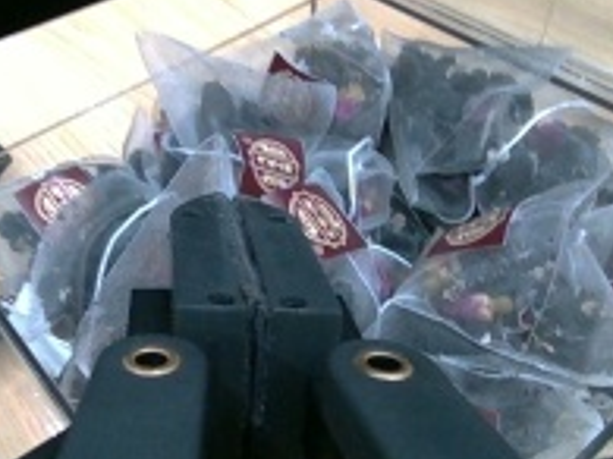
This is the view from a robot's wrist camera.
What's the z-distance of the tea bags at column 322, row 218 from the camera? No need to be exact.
16 cm
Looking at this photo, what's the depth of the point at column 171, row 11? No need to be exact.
42 cm
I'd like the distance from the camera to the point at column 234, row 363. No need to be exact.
8 cm
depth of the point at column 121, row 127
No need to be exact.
19 cm
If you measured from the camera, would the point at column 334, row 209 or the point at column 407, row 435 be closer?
The point at column 407, row 435
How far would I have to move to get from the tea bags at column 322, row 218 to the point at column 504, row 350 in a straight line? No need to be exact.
5 cm
